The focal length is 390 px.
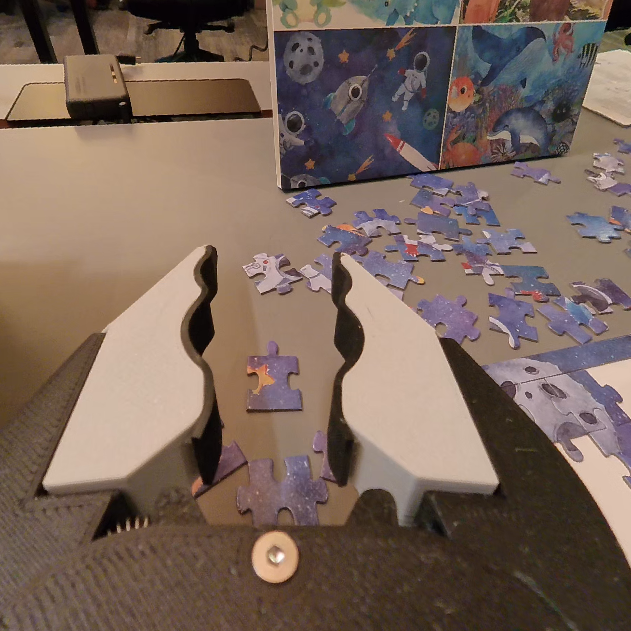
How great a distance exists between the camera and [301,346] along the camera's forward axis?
0.719ft

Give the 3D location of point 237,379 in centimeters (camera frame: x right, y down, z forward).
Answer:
(-4.2, 3.2, 20.1)

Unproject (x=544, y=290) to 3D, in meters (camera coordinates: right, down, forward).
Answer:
(0.149, -0.018, 0.272)

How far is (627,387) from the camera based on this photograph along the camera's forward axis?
228 mm

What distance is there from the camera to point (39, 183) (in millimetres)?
285

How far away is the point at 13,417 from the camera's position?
0.172 m

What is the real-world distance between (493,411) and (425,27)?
0.322 m

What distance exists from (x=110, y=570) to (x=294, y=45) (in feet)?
1.009

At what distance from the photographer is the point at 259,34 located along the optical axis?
2.810m

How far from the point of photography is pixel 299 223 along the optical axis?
290 mm

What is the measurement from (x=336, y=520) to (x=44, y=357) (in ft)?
0.541

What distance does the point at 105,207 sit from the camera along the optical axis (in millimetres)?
276

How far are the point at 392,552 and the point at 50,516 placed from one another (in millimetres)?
49

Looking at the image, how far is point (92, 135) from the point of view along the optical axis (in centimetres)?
33.9

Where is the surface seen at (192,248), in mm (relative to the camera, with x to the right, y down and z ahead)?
(-87, -47, 259)

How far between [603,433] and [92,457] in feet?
0.757

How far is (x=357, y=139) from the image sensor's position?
1.026ft

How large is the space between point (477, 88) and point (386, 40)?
97 millimetres
